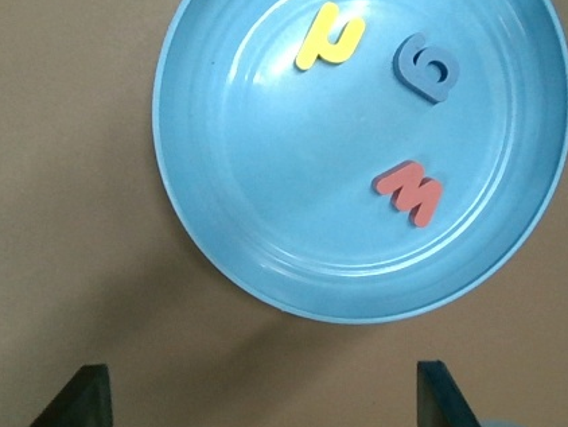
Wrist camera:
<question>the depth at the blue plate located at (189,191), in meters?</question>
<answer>0.238 m.</answer>
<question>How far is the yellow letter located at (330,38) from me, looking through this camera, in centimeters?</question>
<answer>24.0 cm.</answer>
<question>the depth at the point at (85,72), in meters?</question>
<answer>0.239 m.</answer>
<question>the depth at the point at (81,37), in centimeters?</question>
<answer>23.5 cm.</answer>
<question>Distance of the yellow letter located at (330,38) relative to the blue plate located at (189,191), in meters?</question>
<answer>0.097 m.</answer>
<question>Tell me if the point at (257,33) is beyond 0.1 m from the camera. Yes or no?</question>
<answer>Yes.</answer>
